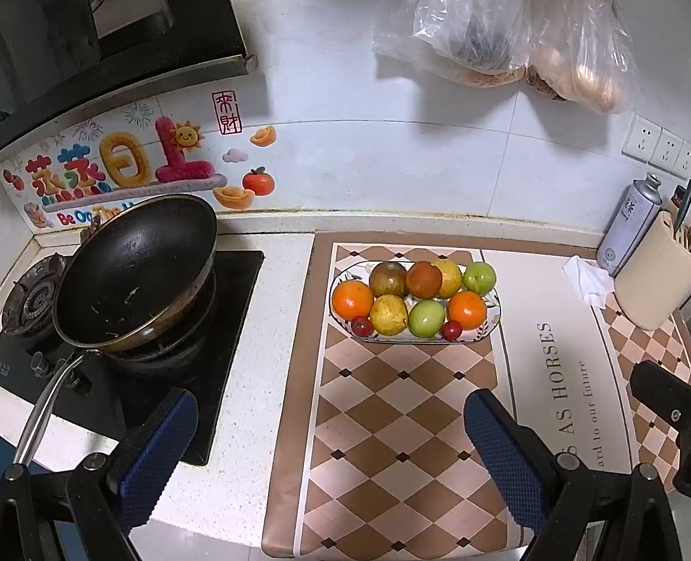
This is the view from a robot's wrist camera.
counter position in the image: 246,360
the point at 284,42 depth value: 38.5 cm
camera depth of the wok: 50.9 cm
depth to the point at 500,173: 53.3 cm
